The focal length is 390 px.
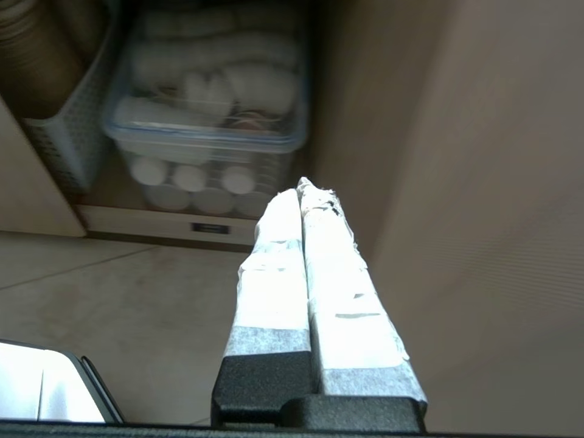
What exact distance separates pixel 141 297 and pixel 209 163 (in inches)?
11.49

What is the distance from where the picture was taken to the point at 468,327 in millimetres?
195

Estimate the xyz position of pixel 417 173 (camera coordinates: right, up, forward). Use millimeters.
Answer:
(76, 28, 245)

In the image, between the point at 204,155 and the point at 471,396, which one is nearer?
the point at 471,396

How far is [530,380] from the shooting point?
0.156 metres

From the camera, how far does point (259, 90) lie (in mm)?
636

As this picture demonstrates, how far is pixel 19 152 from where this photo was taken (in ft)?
1.626

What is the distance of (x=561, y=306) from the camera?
0.142 m

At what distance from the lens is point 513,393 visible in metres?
0.166

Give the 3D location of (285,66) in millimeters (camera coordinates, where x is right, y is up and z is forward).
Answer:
(-12, 259, 663)

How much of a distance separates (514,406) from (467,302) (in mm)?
47

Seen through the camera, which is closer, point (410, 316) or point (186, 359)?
point (410, 316)

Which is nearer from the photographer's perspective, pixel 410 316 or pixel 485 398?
pixel 485 398

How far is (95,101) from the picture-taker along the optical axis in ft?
2.124

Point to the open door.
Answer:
(516,213)

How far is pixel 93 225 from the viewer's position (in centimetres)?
69.6

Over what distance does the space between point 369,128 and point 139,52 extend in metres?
0.468

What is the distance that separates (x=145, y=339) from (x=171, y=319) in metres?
0.055

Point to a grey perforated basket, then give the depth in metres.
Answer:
(65, 152), 0.613 metres
